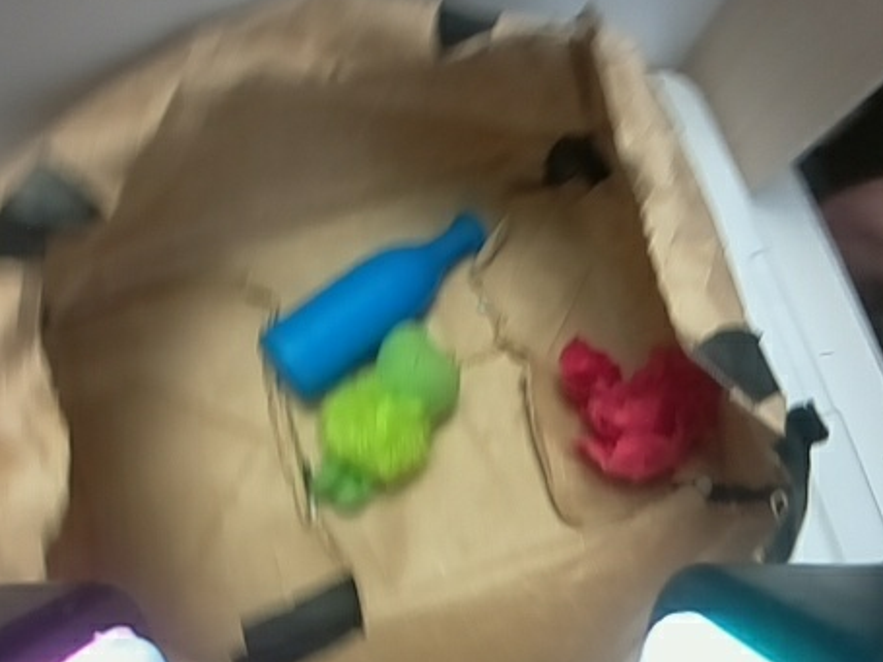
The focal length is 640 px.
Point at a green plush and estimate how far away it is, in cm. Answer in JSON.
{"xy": [379, 420], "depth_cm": 25.1}
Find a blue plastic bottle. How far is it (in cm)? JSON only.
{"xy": [319, 342], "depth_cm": 25.9}
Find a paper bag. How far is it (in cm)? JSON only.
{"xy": [435, 643], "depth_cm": 25.6}
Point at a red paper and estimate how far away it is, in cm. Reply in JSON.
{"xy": [645, 420], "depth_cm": 24.5}
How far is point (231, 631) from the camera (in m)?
0.257
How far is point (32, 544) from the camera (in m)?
0.152
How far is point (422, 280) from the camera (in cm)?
27.5
